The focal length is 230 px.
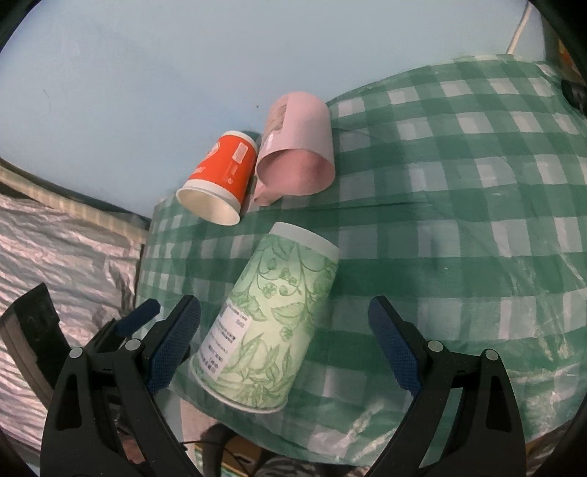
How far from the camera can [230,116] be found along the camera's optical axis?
11.65 inches

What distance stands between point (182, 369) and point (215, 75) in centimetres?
41.1

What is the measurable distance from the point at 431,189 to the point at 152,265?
1.653ft

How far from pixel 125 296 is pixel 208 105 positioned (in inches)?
24.01

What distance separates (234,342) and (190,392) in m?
0.214

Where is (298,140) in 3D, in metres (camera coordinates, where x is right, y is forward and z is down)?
(0.011, 0.176, -0.081)

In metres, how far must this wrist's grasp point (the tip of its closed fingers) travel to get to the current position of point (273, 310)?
0.017

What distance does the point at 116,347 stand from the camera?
159mm

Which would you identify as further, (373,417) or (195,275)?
(195,275)

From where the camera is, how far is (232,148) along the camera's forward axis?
0.878 ft

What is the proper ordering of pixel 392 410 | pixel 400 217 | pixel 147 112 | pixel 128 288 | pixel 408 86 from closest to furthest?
pixel 392 410 → pixel 400 217 → pixel 408 86 → pixel 147 112 → pixel 128 288

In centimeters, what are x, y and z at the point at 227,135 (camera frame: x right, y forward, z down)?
(-7.8, 27.8, -13.9)

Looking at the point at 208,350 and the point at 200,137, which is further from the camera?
the point at 200,137

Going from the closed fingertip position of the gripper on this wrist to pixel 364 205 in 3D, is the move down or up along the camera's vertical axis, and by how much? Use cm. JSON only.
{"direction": "up", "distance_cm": 6.6}

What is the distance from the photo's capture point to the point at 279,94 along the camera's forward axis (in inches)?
10.23

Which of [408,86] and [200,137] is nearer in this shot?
[408,86]

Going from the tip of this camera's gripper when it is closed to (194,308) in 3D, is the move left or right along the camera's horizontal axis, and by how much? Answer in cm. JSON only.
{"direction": "left", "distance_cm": 4.7}

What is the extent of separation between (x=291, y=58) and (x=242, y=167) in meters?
0.152

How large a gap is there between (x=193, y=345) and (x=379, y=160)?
32.2 centimetres

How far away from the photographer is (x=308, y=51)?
0.195 metres

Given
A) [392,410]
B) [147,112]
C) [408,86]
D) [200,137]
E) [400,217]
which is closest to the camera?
[392,410]

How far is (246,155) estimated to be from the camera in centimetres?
28.0

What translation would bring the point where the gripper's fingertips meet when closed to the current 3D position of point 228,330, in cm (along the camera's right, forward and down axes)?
(-3.9, 1.2, 2.5)

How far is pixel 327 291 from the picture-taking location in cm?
16.1

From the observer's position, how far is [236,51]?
19.4 centimetres

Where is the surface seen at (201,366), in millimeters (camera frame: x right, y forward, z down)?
(-60, 137, 93)

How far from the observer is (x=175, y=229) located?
40.8cm
